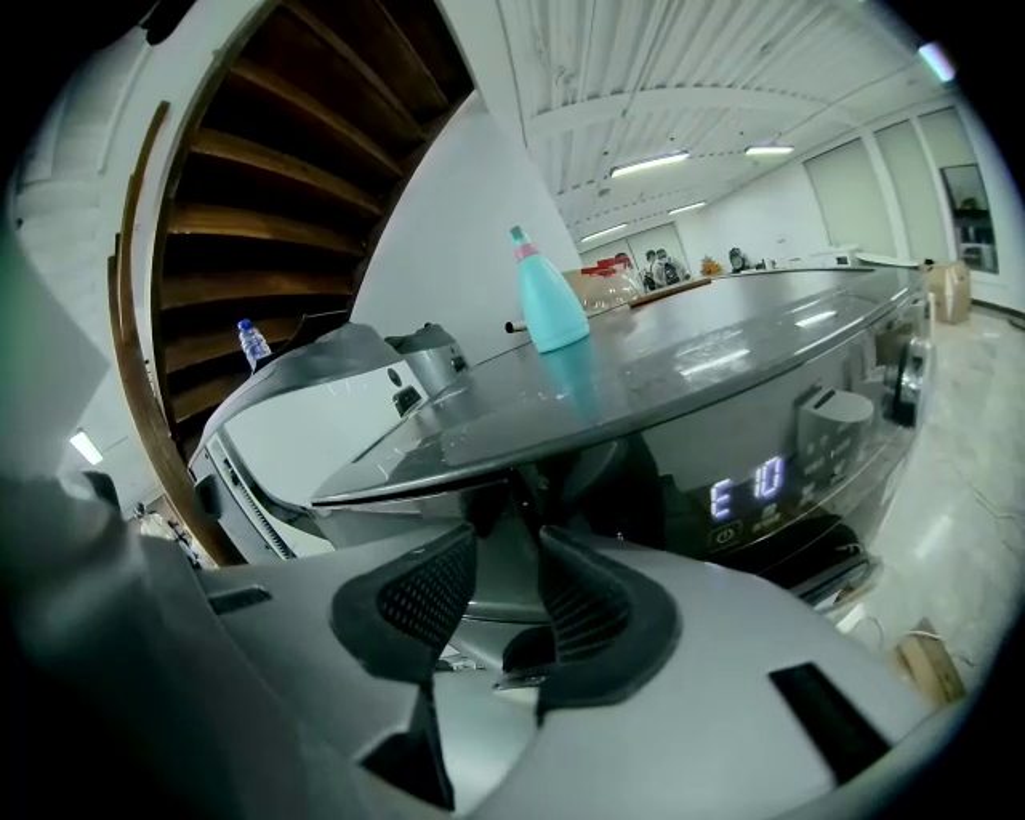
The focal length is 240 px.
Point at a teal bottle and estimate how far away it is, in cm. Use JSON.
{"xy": [553, 314], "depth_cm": 30.6}
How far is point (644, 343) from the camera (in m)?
0.149
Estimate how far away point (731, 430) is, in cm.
8.1
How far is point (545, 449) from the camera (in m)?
0.099
